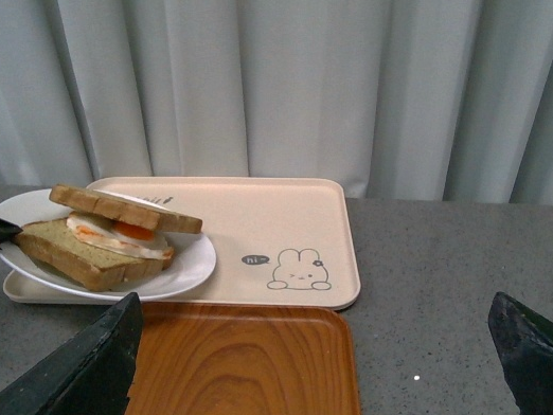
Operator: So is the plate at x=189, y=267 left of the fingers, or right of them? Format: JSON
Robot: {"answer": "left"}
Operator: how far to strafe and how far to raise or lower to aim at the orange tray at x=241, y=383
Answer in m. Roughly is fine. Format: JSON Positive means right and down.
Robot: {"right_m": -0.04, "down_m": 0.23}
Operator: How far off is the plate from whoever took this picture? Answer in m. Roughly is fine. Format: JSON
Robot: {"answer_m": 0.47}
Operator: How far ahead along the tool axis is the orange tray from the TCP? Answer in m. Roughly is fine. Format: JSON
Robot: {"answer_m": 0.15}
